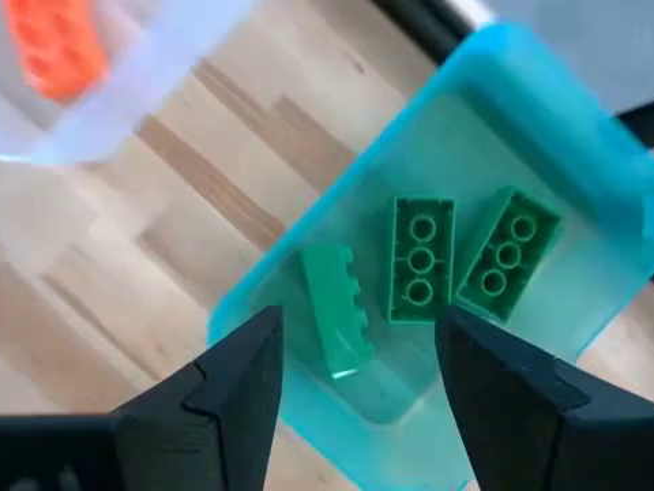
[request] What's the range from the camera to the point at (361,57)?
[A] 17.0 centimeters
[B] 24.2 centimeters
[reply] B
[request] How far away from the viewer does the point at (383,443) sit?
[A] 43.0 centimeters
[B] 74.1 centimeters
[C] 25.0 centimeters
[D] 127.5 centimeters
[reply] C
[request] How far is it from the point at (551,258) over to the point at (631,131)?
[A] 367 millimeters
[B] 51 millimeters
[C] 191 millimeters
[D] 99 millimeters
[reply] D
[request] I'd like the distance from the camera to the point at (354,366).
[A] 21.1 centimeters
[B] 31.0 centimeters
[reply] A
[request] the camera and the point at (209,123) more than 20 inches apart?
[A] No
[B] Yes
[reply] A
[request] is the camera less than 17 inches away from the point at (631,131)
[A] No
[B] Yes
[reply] B
